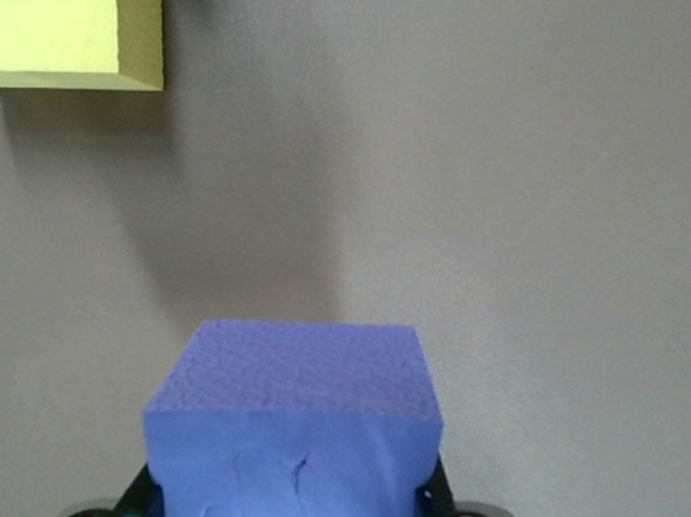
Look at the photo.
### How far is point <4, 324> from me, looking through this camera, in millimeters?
252

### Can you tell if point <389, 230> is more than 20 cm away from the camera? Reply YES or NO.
YES

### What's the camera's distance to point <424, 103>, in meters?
0.25

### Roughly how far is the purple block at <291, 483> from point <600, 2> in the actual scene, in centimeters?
21

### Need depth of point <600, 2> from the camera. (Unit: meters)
0.24

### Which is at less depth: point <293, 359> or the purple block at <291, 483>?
purple block at <291, 483>

